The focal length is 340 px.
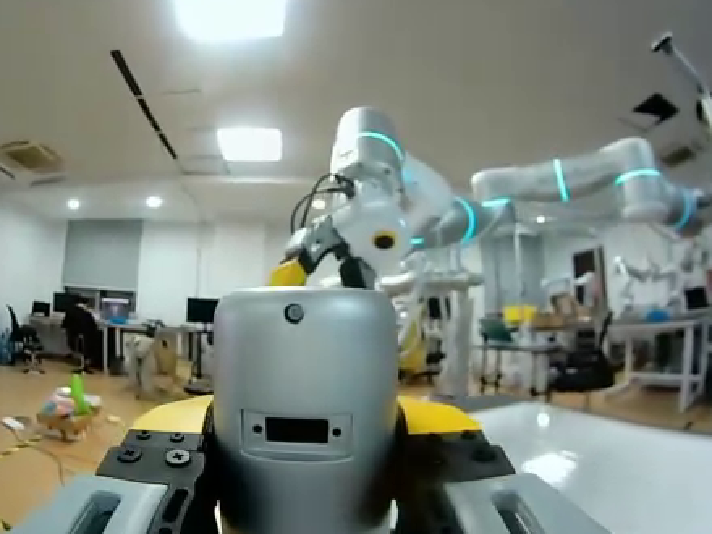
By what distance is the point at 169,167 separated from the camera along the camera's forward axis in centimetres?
337.1

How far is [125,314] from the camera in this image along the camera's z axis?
4371 millimetres

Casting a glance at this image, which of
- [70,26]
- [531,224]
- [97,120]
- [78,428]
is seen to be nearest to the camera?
[70,26]

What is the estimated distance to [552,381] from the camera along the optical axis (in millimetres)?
2139

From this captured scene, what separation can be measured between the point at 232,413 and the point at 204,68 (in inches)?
101.34

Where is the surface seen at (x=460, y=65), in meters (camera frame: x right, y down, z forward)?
(0.806, -1.441, 2.110)

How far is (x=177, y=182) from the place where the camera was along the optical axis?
3618 millimetres

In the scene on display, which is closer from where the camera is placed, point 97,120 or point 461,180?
point 97,120

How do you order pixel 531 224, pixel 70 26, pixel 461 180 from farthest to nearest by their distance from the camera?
pixel 531 224, pixel 461 180, pixel 70 26

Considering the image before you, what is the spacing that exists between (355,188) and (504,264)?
554.3 cm

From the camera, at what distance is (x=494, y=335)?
8.072 feet

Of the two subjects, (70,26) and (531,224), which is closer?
(70,26)

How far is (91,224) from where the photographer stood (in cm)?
430.5

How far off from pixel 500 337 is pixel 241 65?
272.0cm

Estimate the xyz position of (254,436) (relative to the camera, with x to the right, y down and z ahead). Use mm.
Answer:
(-23, 42, 74)

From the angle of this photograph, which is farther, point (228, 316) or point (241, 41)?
point (241, 41)

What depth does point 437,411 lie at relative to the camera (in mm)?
96

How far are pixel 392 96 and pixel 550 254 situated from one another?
13.796ft

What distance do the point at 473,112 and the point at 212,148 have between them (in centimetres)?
253.4

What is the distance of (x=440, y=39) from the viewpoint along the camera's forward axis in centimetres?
186.1

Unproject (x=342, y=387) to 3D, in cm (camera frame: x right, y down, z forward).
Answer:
(-0.3, 2.8, 7.7)

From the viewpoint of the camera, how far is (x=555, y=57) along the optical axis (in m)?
1.87

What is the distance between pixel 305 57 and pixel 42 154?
3.15 metres
